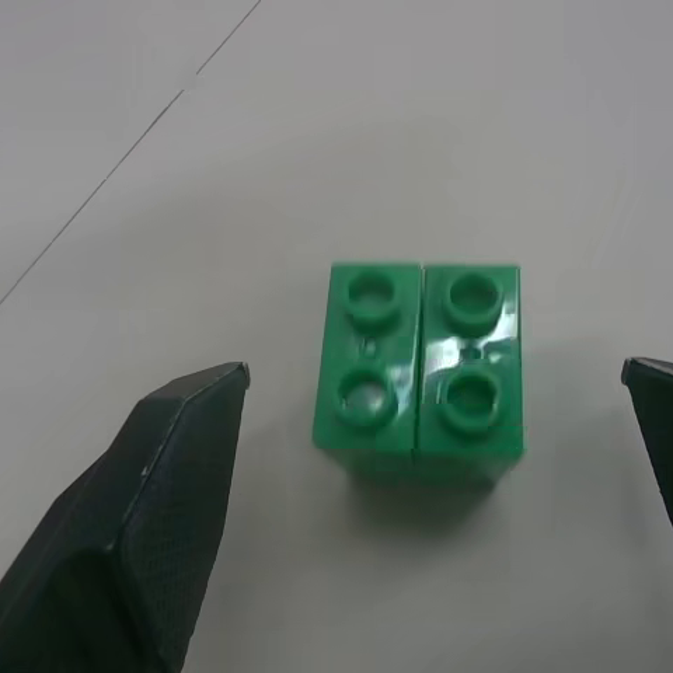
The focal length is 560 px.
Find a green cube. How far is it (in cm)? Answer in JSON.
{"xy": [365, 424], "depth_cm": 9.3}
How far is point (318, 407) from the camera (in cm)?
9.7
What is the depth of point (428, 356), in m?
0.097
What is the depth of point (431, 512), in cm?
11.2
